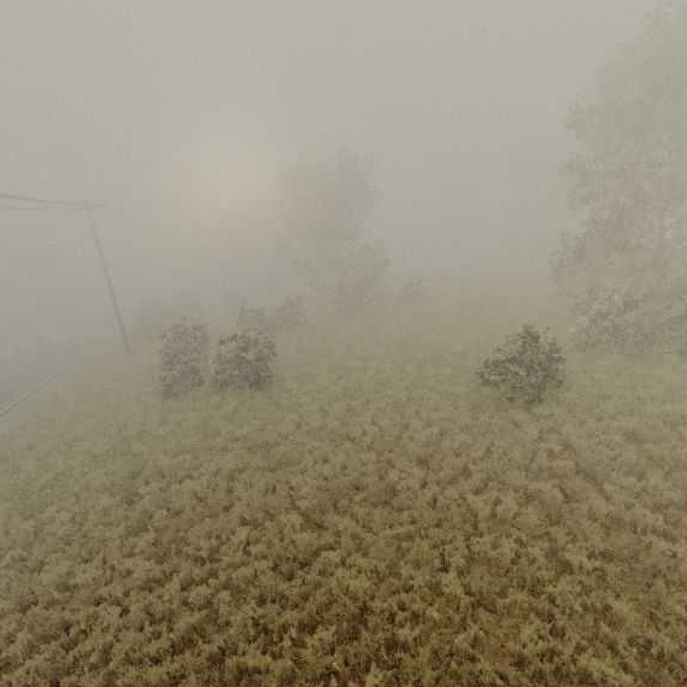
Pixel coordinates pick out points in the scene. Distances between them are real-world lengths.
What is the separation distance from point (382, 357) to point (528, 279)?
75.1 feet

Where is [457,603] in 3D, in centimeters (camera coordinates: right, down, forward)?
(223, 508, 746)

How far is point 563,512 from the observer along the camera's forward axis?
897 centimetres

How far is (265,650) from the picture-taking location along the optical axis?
23.8 ft

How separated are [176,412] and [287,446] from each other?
23.3ft

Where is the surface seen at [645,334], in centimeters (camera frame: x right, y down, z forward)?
(1265, -38, 1578)

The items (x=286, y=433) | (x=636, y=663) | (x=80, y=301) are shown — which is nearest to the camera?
(x=636, y=663)

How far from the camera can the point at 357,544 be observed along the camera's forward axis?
30.4 feet

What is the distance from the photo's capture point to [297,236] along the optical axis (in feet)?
110

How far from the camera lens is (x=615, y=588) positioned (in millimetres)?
7194

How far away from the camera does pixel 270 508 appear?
1067cm

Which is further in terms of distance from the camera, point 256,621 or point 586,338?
point 586,338

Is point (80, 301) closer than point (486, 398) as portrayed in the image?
No

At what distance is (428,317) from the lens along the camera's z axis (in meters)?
28.3

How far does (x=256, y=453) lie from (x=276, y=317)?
62.2 feet

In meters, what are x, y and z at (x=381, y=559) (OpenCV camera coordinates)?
(0.86, 4.87, 8.63)

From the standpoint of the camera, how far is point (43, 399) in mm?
23732

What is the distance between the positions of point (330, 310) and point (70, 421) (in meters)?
22.9

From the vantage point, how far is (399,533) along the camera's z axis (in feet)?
30.6

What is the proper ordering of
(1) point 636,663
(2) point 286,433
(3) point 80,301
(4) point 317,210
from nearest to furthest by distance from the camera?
(1) point 636,663 < (2) point 286,433 < (4) point 317,210 < (3) point 80,301
